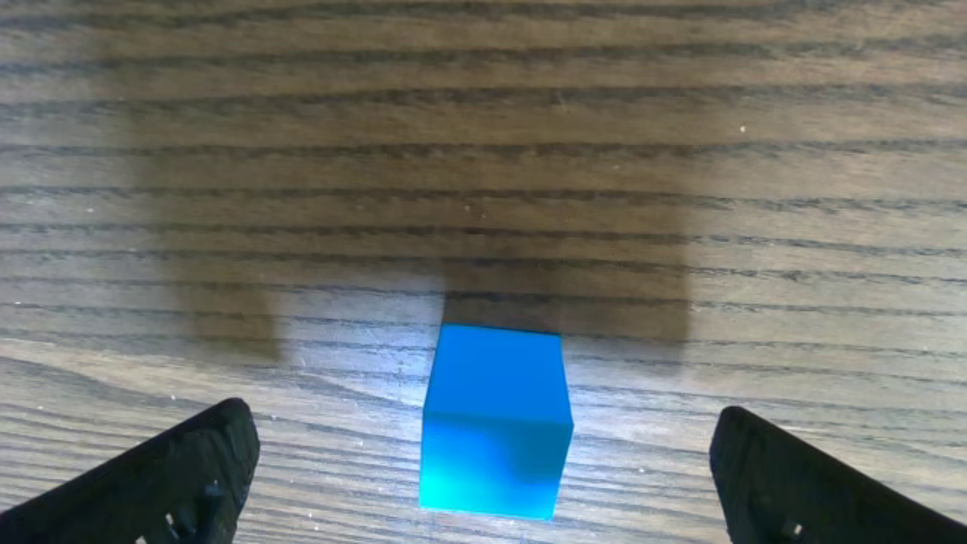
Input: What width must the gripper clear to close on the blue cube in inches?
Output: 1.0 inches
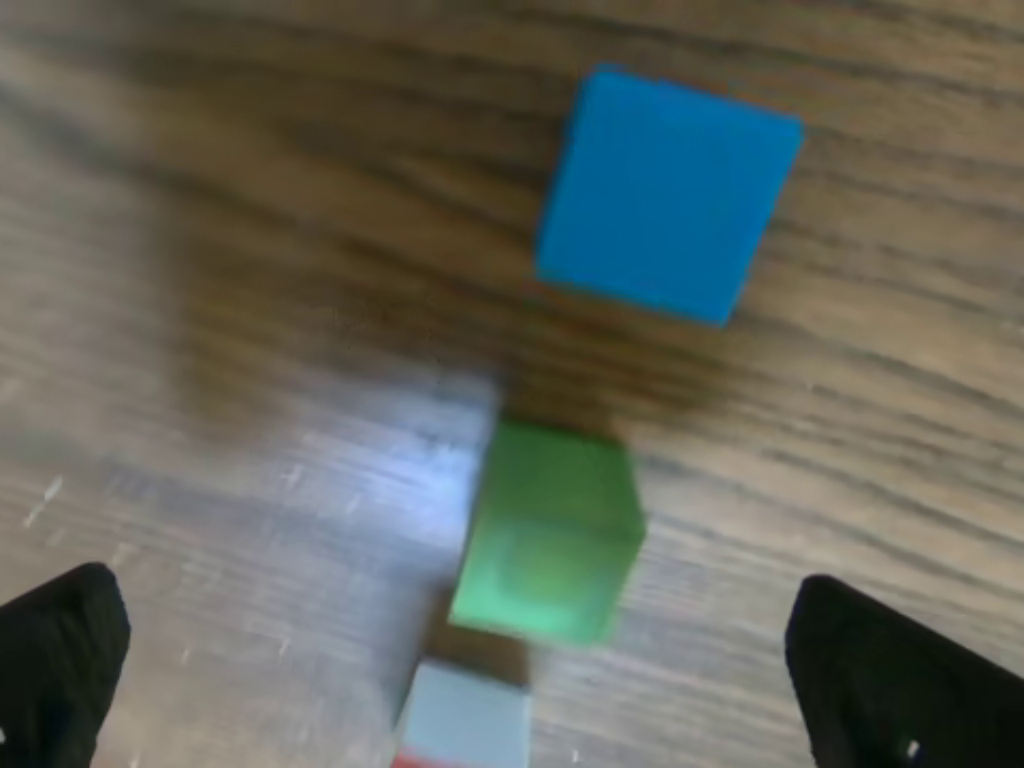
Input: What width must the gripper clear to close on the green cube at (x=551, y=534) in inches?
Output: 1.0 inches
